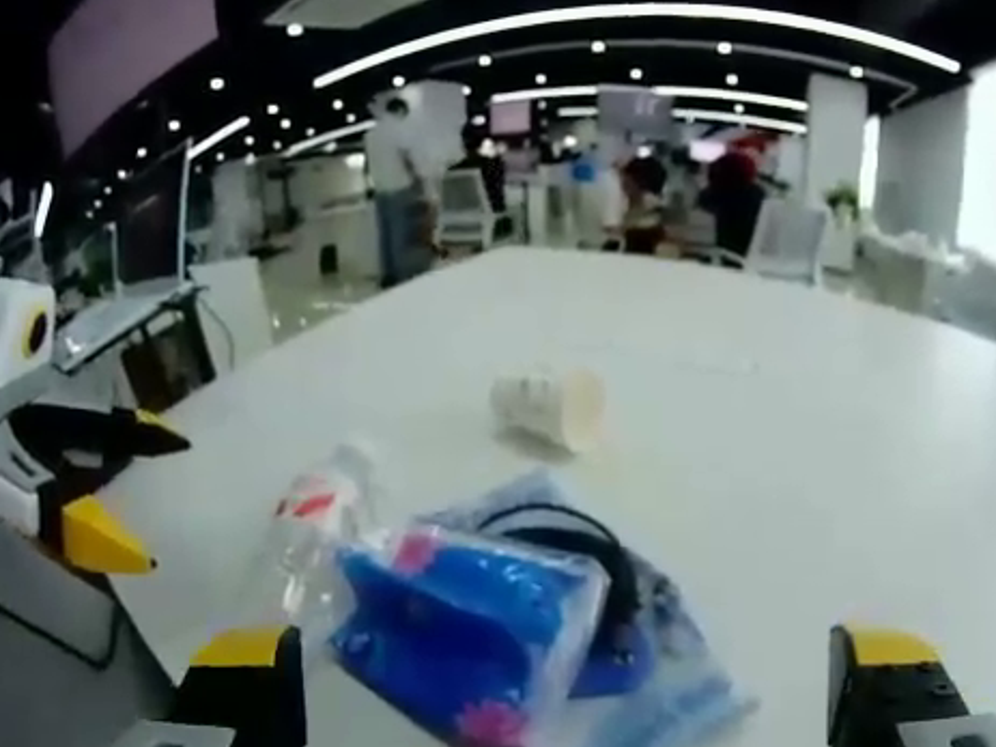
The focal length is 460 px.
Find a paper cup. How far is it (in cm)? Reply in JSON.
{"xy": [553, 405], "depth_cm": 36.3}
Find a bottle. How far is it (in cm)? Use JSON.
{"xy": [304, 539], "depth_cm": 23.7}
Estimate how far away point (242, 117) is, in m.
3.470
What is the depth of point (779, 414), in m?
0.441
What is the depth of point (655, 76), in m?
4.238
